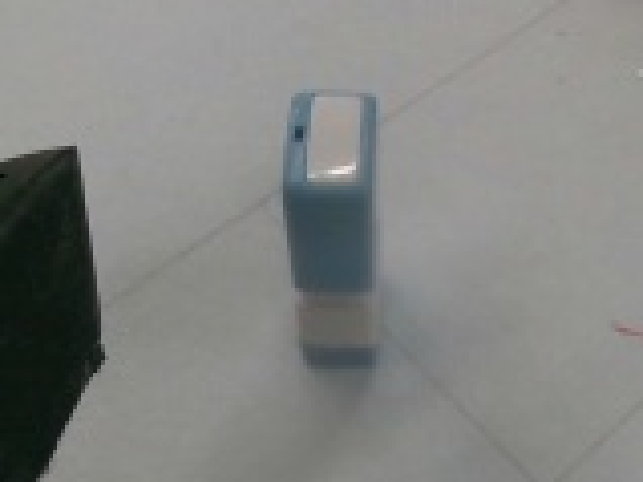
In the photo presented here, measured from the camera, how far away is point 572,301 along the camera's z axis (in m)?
0.187

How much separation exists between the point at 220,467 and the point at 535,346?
69 mm

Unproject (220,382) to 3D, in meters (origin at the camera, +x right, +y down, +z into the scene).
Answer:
(-0.021, 0.029, 0.182)

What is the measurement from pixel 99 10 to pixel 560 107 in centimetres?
12.8

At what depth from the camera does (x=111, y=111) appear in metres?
0.227

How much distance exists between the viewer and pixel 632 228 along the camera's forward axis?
0.197 m

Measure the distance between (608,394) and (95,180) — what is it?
0.128 m

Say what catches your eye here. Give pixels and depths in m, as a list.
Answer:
- small light-blue plastic stamp block (325, 224): 0.141 m

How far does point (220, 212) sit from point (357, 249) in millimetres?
68

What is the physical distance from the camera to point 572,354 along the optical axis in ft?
0.591

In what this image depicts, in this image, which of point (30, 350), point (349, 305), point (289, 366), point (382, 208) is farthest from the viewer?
point (382, 208)

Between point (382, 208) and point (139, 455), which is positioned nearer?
point (139, 455)

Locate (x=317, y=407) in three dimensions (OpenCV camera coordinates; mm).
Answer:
(-1, 34, 178)

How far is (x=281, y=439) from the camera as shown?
174mm

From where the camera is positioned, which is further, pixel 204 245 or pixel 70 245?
pixel 204 245

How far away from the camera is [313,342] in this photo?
0.175m

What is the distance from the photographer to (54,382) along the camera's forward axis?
0.093 meters

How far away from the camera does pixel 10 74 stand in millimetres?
237
